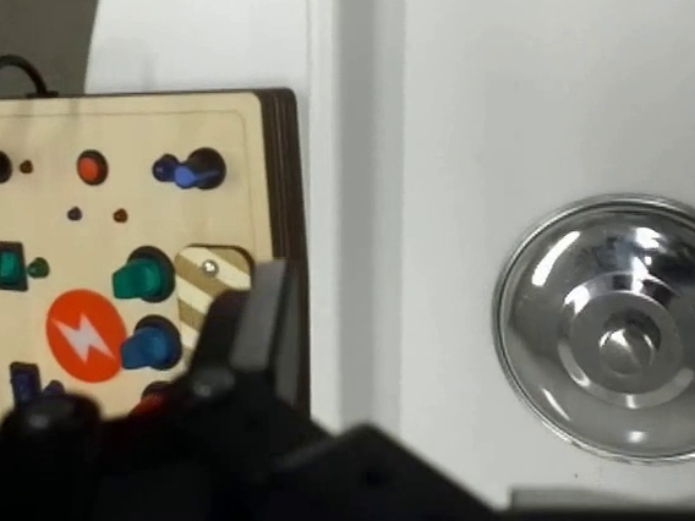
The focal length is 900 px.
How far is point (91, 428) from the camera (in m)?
0.107
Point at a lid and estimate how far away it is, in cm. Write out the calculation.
Position in the image: (636, 302)
Edges: (638, 196), (638, 461)
Span in the image = 461 - 196 = 265 px
Actual span ~ 9.4 cm
Depth = focal length * actual span / span in the image = 900 * 9.4 / 265 = 31.9 cm
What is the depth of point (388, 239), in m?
0.335
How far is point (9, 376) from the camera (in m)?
0.398
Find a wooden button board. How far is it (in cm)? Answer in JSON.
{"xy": [136, 217], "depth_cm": 35.1}
